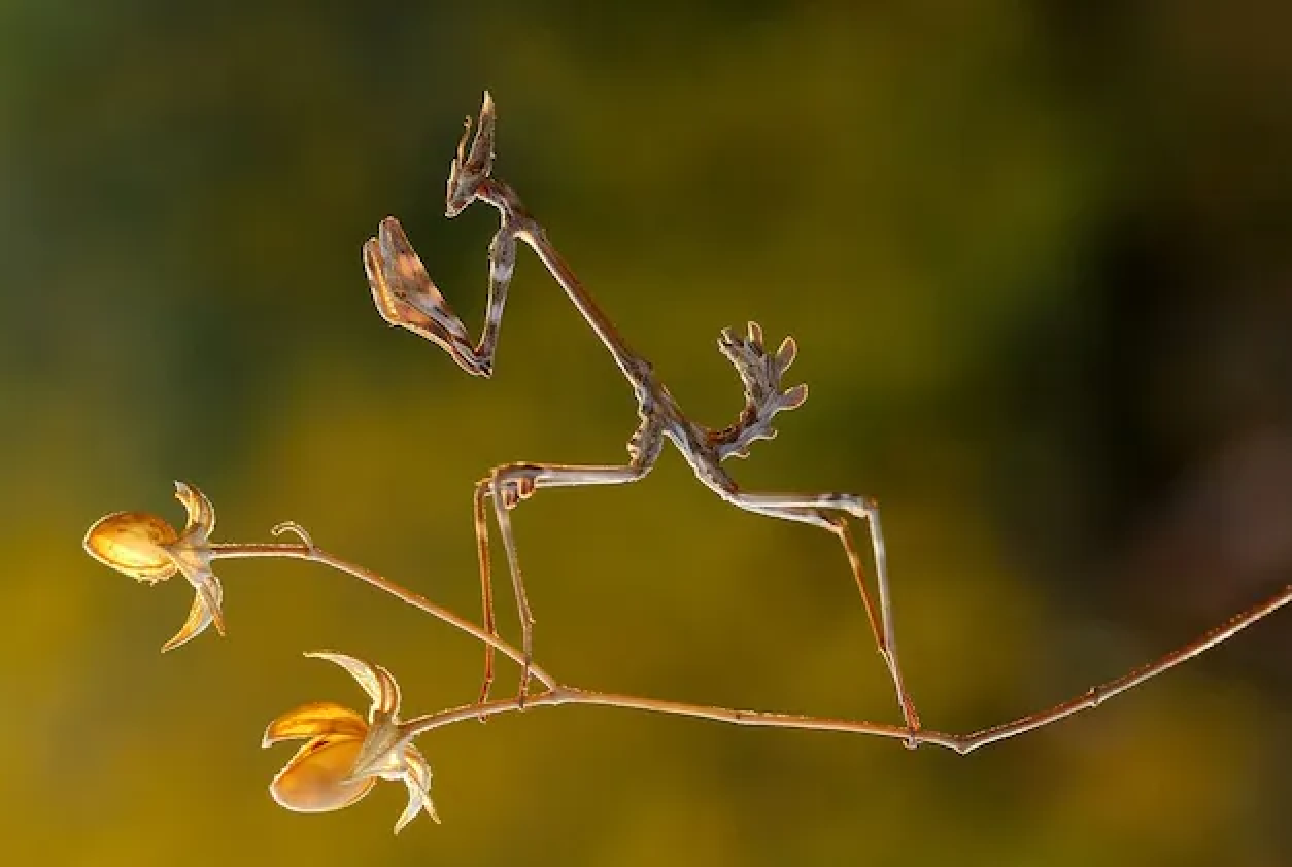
[request] In this picture, how far from the camera is the golden seed pod at [132, 544]? In inches, please. Reply in plain English.
[reply] I'd say 5.7 inches.
[request] Between the golden seed pod at [132, 544] and the praying mantis at [654, 400], how far is it? In inches, please. Reply in plain English.
[reply] 1.8 inches or so.
[request] Tell me the distance between the thin plant stem at [384, 587] and the spot at [328, 719]. In inches, please. Reply in plain English.
[reply] My estimate is 0.5 inches.
[request] Find the distance between the praying mantis and the camera. In inches, please. Reply in plain English.
[reply] It's about 5.9 inches away.
[request] What depth does the camera see the thin plant stem at [384, 587] at? In inches, please. Reply in plain English.
[reply] The camera is 5.7 inches from the thin plant stem at [384, 587].
